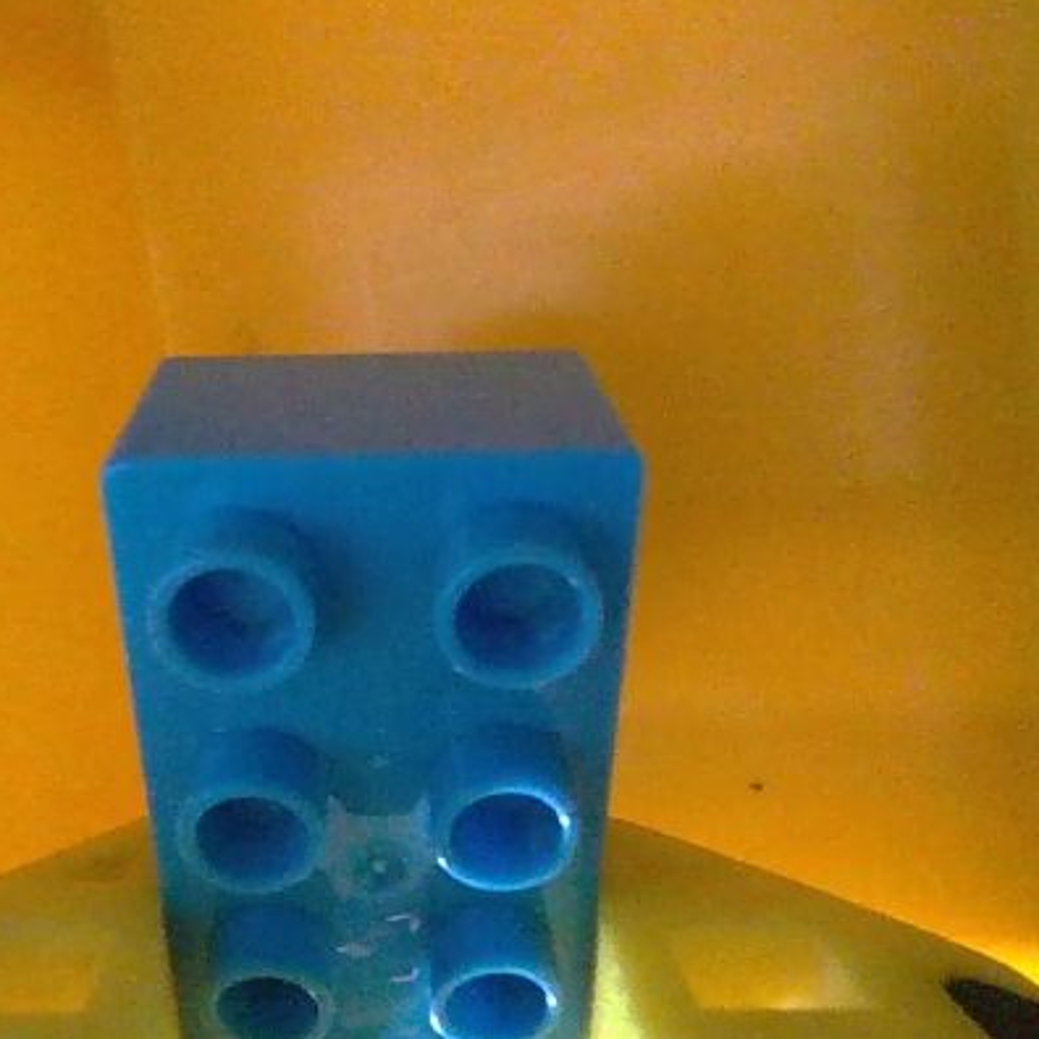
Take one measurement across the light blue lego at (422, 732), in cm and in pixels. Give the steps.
Real span ≈ 3.2 cm
Endpoints: (140, 732), (617, 732)
Span in pixels = 617 - 140 = 477 px
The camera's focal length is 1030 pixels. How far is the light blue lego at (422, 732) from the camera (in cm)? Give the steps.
Distance from the camera = focal length * real span / span in pixels = 1030 * 3.2 / 477 = 6.9 cm
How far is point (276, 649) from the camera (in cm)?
6.3
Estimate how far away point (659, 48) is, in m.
0.110
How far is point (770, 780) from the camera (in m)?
0.123
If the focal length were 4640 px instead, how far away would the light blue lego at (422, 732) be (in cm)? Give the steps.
Distance from the camera = focal length * real span / span in pixels = 4640 * 3.2 / 477 = 31.1 cm
